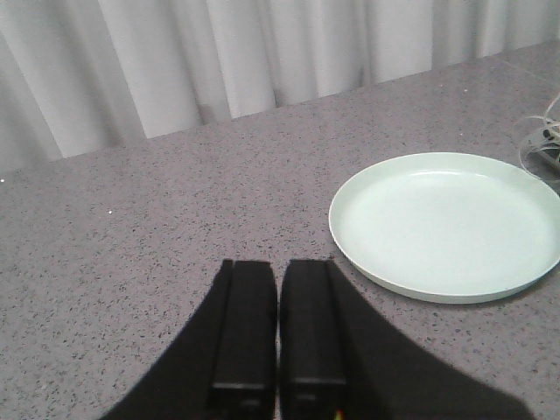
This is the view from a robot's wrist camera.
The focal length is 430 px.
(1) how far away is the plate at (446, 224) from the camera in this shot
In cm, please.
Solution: 36.8
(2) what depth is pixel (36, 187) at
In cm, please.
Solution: 56.7
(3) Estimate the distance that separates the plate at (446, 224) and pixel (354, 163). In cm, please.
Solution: 14.1
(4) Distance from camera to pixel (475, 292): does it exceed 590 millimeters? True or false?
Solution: False.
